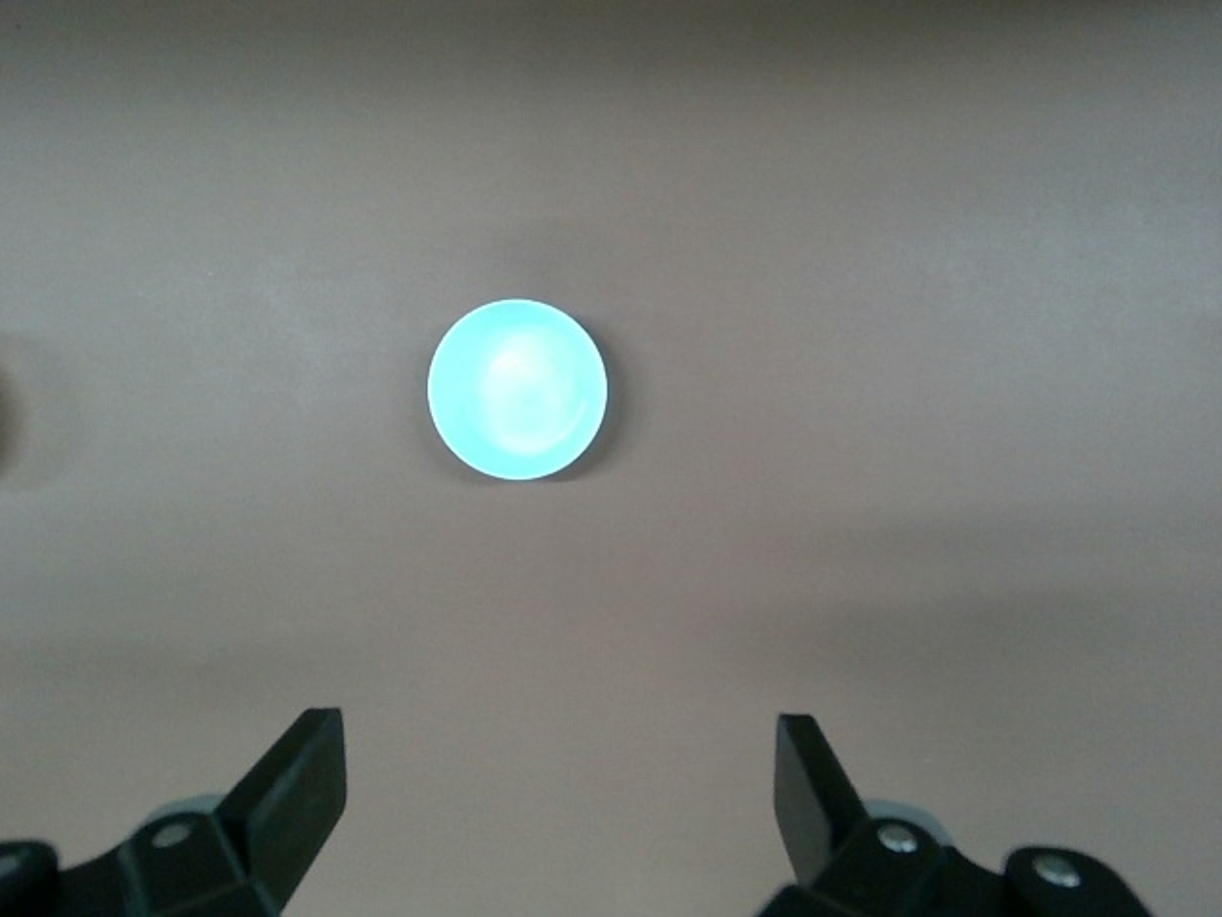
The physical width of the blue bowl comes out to 12.5cm.
